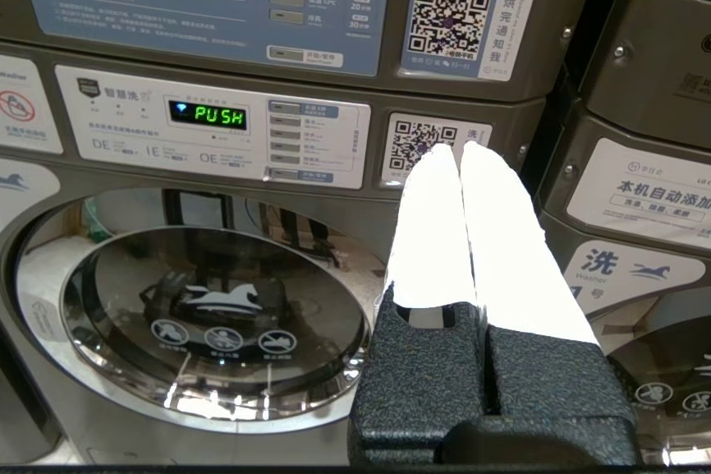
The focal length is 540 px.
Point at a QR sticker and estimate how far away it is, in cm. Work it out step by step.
Position in the image: (450, 9)
Edges: (412, 15), (485, 27)
Size in the image = sqrt((485 - 412)^2 + (27 - 15)^2) = 74 px
Actual size: about 6.3 cm
Distance = focal length * actual size / size in the image = 540 * 6.3 / 74 = 46.0 cm
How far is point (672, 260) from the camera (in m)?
0.604
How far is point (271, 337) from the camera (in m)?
0.761
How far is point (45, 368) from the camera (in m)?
0.808
